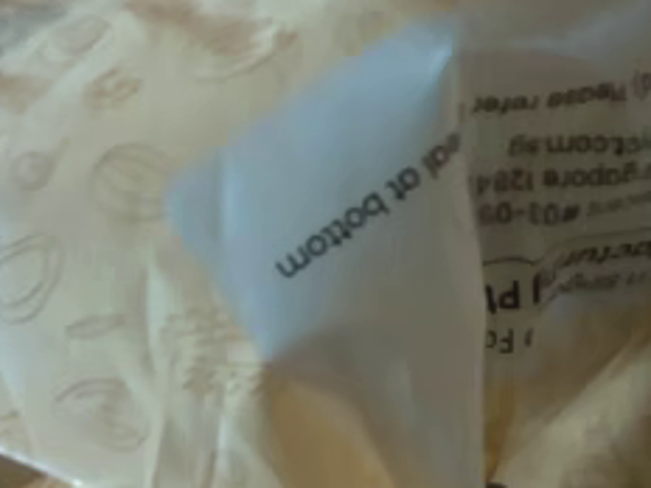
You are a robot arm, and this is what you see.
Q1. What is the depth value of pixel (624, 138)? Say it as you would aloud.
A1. Ten centimetres

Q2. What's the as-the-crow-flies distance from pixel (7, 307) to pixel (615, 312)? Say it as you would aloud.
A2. Seven centimetres

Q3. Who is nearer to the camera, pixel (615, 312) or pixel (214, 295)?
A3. Pixel (214, 295)

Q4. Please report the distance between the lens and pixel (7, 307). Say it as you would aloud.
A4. Nine centimetres

